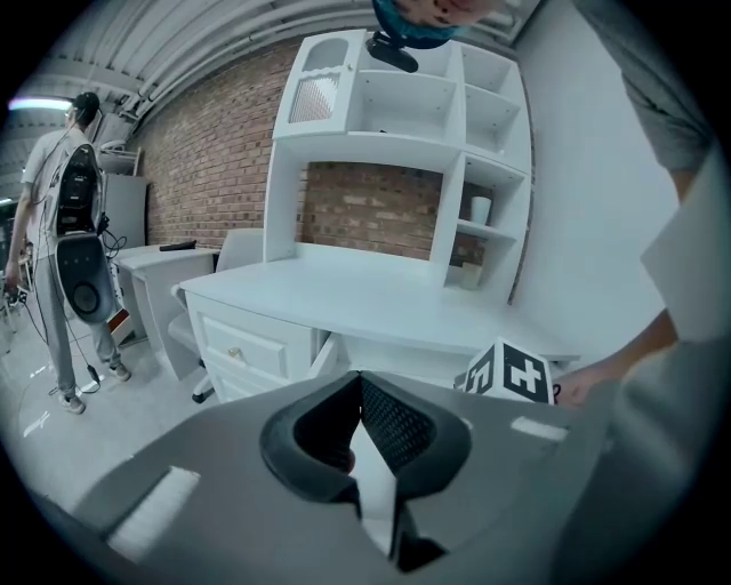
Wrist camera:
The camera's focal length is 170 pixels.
Prompt: Is it more than 26 cm from the camera to the pale cup @ (479,210)?
A. No B. Yes
Response: B

Prompt: Between the pale cup @ (479,210) and the white desk @ (388,290), how far is it?
A. 104.2 cm B. 215.0 cm C. 50.5 cm D. 443.7 cm
Response: C

Prompt: From where this photo was taken, how far away is the white desk @ (388,290)?
A. 104.9 cm B. 50.9 cm C. 73.1 cm D. 35.5 cm
Response: B

Prompt: Tell me: the spot at (439,402) or the spot at (447,175), which is nearer the camera?
A. the spot at (447,175) B. the spot at (439,402)
Response: B

Prompt: Would the spot at (290,393) be farther from the viewpoint than the spot at (486,261)?
A. Yes B. No
Response: B

Prompt: Which is the far one, the spot at (388,185) or the spot at (355,133)?
A. the spot at (355,133) B. the spot at (388,185)
Response: B

